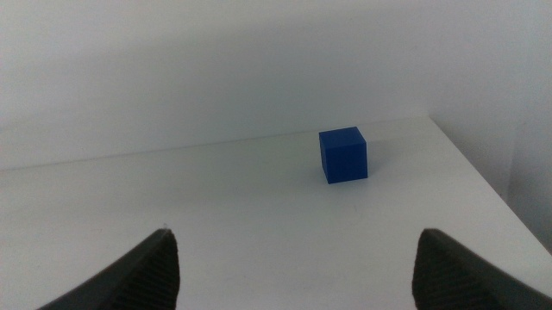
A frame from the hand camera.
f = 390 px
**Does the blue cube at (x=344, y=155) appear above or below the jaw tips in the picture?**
above

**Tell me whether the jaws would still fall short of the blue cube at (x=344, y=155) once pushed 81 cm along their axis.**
no

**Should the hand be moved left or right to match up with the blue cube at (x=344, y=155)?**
right

